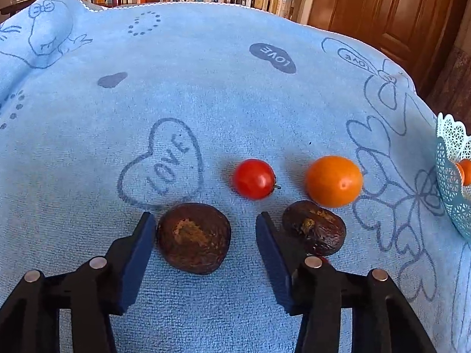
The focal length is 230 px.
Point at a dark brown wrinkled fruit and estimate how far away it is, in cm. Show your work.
Position in the image: (194, 233)
Endpoints: (157, 230), (229, 244)
Span in pixels = √((229 − 157)² + (244 − 230)²) = 73 px
Real span ≈ 3.8 cm
Distance = focal length × real span ÷ span in pixels = 230 × 3.8 ÷ 73 = 12.0 cm
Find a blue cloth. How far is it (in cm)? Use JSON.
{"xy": [82, 118], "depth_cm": 18.0}
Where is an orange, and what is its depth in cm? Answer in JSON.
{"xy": [334, 180], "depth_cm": 13.5}
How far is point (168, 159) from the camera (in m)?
0.164
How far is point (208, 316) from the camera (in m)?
0.102
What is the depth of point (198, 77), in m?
0.232
